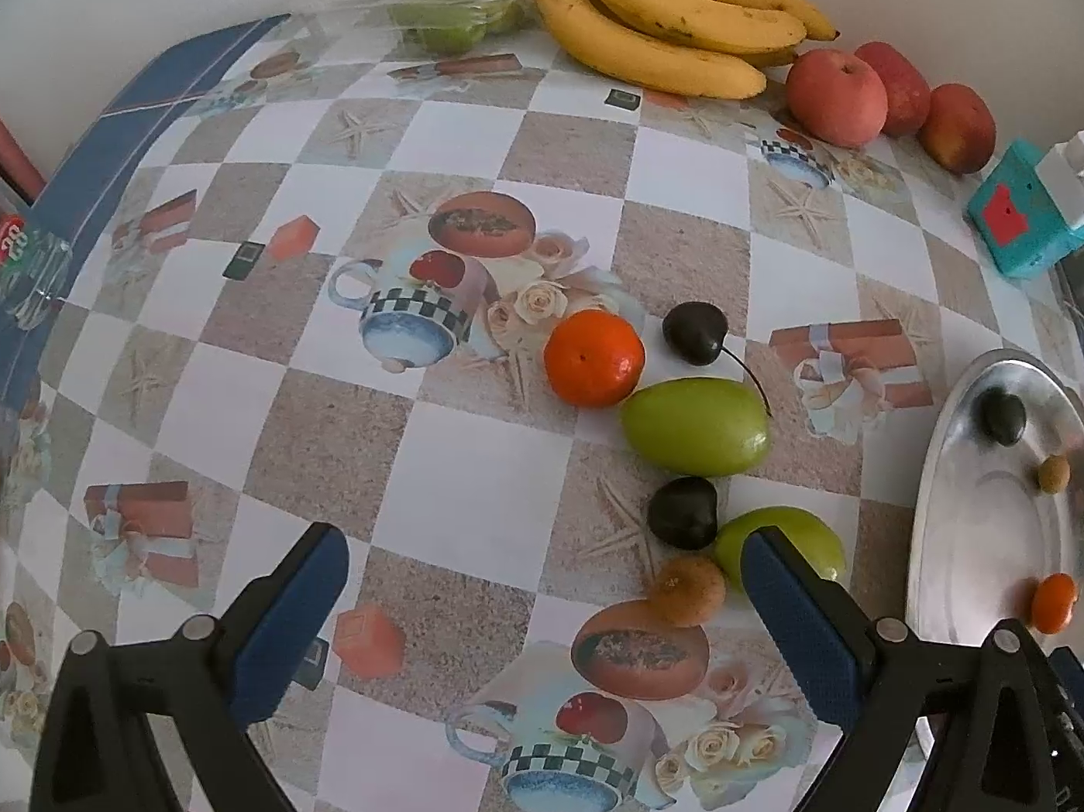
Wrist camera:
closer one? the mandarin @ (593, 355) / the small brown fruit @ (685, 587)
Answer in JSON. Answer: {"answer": "small brown fruit"}
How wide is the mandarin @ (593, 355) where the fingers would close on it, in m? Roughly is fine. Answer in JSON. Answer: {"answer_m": 0.04}
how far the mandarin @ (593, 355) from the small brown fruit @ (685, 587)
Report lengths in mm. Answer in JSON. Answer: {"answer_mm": 87}
